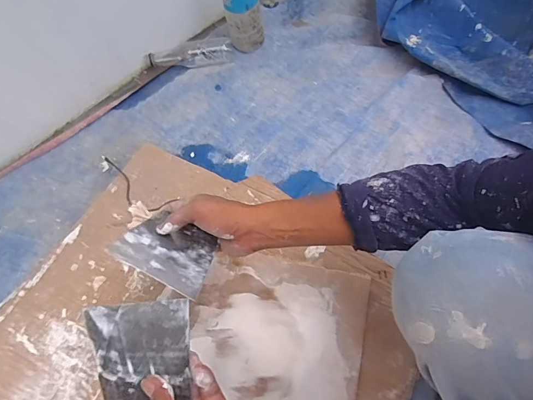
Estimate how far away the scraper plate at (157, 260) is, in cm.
41.0
